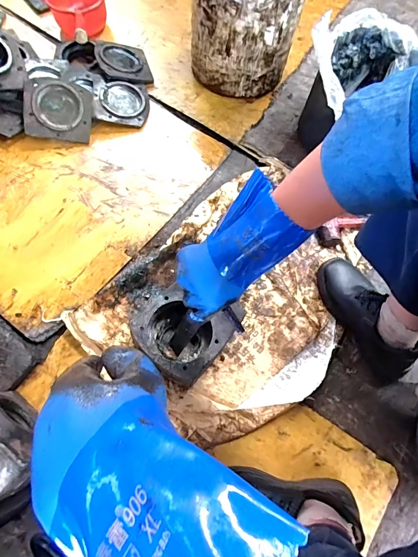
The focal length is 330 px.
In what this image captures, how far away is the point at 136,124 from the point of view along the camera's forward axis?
0.893m

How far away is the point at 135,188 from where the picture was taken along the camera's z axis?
0.826 m

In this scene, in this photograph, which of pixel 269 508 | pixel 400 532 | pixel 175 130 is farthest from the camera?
pixel 175 130

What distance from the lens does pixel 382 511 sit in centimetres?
58.2

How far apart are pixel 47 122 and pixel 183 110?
355 millimetres

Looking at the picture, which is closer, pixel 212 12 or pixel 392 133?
pixel 392 133

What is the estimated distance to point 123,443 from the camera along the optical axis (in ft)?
0.594

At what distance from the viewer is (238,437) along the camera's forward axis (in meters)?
0.608

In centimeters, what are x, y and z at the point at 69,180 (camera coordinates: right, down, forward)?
(-35.1, -24.7, 83.1)

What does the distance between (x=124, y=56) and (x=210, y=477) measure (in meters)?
1.101

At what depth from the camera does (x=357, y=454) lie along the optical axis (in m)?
0.609

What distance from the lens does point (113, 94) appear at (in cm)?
89.3

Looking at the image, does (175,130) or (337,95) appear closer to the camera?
(337,95)

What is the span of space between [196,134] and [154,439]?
854 millimetres

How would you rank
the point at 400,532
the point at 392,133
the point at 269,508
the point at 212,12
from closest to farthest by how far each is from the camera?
the point at 269,508 < the point at 392,133 < the point at 400,532 < the point at 212,12

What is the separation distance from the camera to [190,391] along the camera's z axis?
0.625 m

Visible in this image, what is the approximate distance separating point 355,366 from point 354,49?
0.739 m

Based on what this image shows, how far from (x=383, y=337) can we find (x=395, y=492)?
28.3 centimetres

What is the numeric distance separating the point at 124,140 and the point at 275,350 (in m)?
0.662

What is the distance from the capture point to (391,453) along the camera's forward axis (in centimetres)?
61.6

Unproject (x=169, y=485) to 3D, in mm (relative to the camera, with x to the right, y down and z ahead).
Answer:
(-19, 97, 155)

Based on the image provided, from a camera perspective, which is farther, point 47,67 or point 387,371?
point 47,67

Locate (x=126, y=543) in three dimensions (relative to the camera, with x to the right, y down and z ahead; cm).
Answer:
(-3.7, 12.0, 15.0)
